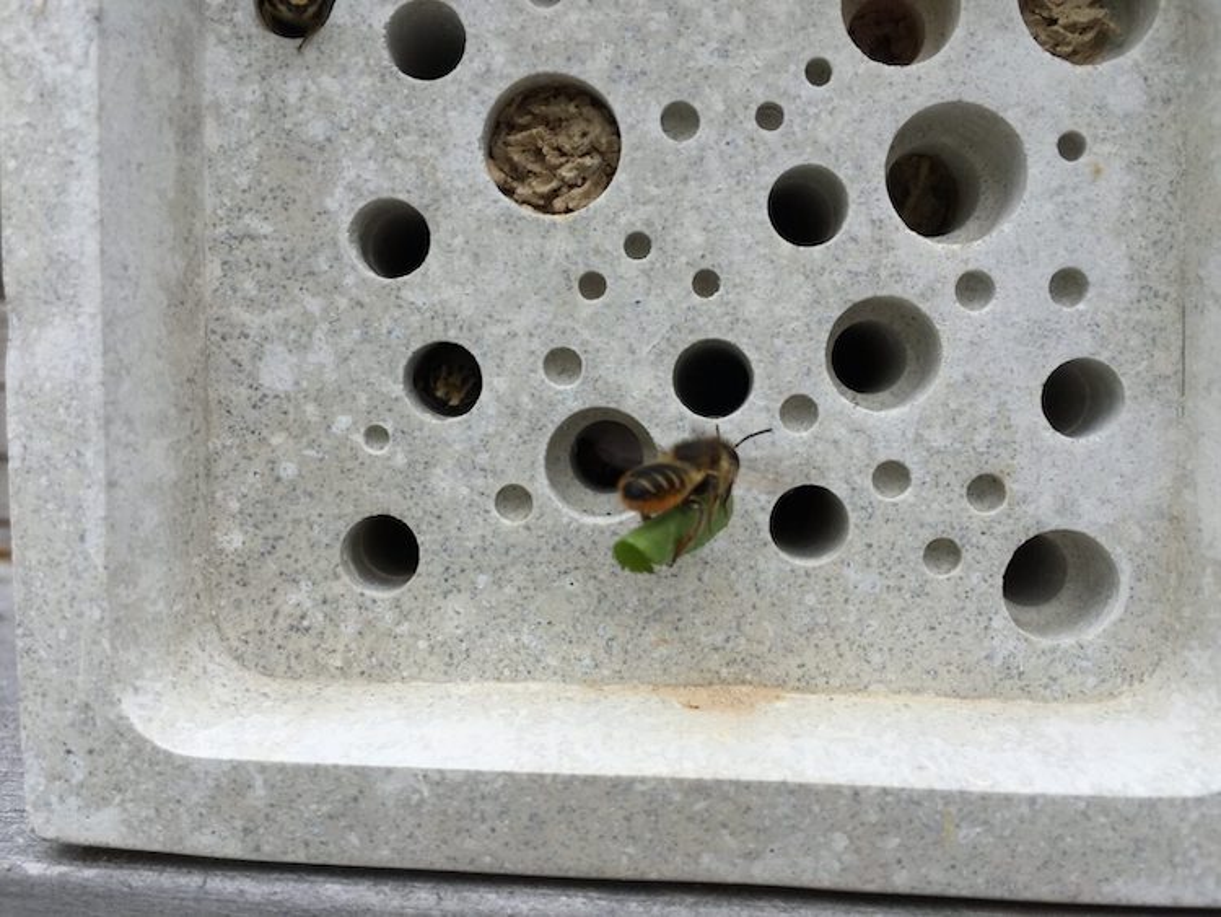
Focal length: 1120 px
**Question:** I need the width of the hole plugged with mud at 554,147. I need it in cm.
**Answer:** 1.2cm

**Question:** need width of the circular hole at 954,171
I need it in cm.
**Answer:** 1.2cm

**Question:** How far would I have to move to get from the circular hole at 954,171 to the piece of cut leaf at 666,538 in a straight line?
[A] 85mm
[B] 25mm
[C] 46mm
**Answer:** [C] 46mm

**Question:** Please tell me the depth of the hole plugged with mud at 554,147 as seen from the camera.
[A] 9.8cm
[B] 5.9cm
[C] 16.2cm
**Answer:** [A] 9.8cm

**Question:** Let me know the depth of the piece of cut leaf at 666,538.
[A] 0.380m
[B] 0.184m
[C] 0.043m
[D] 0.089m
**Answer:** [D] 0.089m

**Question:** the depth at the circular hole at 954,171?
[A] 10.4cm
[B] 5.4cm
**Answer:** [A] 10.4cm

